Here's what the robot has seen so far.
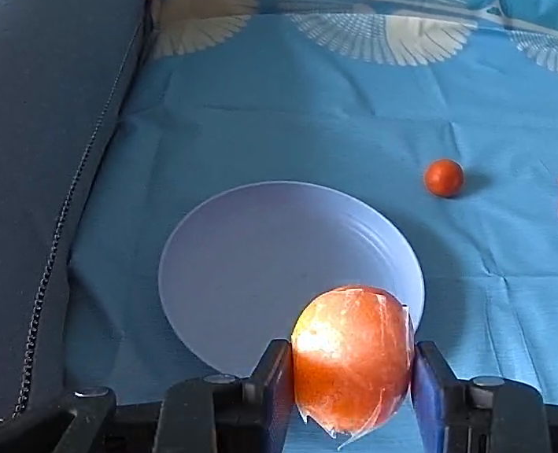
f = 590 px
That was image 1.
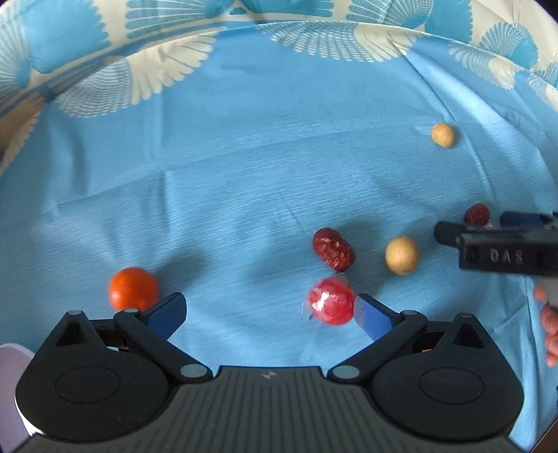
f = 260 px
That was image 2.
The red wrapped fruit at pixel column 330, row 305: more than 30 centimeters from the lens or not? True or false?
false
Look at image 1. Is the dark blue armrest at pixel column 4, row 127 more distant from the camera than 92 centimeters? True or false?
false
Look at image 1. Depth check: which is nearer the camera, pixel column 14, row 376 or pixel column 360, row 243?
pixel column 14, row 376
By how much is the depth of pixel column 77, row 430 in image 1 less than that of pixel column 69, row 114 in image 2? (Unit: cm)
15.1 centimeters
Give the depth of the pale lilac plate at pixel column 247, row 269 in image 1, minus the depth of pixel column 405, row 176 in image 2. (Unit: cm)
25.5 centimeters
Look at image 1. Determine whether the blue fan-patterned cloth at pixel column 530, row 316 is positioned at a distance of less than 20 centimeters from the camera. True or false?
false
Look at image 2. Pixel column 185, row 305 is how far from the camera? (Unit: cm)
roughly 13.2 centimeters
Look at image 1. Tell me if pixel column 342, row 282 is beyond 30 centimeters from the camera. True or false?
true
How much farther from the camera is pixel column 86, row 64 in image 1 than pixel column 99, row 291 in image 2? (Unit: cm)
33.1 centimeters
